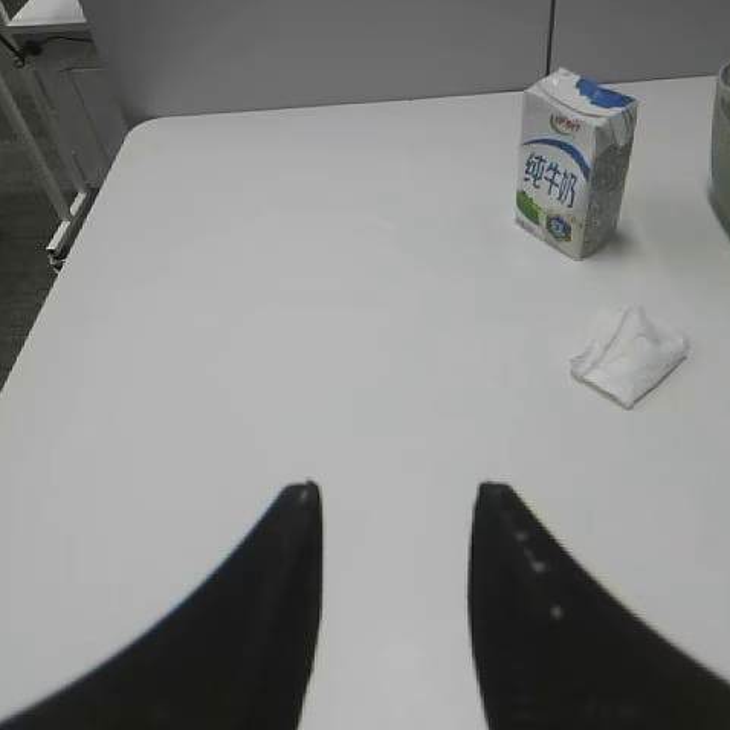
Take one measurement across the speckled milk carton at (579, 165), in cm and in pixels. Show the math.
Physical span ≈ 6.8 cm
Edge pixels: (517, 155), (626, 174)
Span in pixels = √((626 − 517)² + (174 − 155)²) = 111 px
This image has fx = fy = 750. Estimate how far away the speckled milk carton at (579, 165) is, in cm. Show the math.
Depth = focal length × physical span / span in pixels = 750 × 6.8 / 111 = 45.9 cm
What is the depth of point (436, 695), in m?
0.322
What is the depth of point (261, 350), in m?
0.472
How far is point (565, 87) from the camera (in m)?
0.436
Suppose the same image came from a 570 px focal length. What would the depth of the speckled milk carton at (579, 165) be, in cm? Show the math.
Depth = focal length × physical span / span in pixels = 570 × 6.8 / 111 = 34.9 cm
